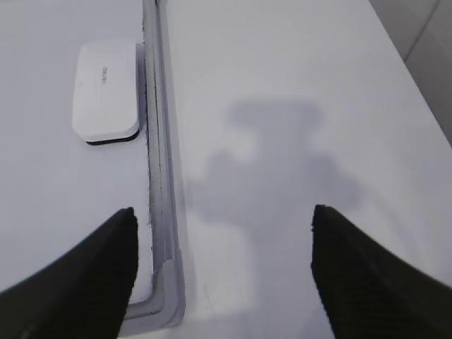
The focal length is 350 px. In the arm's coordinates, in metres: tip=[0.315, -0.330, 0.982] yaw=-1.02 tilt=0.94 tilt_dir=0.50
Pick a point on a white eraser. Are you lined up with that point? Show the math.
White eraser: at (106, 98)
Where the gripper would land if lowered vertically: (205, 302)
Gap right in the image ≈ -0.103 m
Gap up in the image ≈ 0.189 m
Image right, in the arm's axes = (cos(yaw), sin(yaw)) = (cos(-1.02), sin(-1.02)) = (0.523, -0.852)
Image up, in the arm's axes = (-sin(yaw), cos(yaw)) = (0.852, 0.523)
Move = gap right × image right + gap up × image up = -0.103 × (0.523, -0.852) + 0.189 × (0.852, 0.523) = (0.107, 0.187) m
New position = tip + move = (0.315, -0.330) + (0.107, 0.187) = (0.422, -0.143) m
Length of the move = √(0.107² + 0.187²) = 0.215 m
Lined up (within 0.02 m)? 0.215 ≥ 0.02, so no
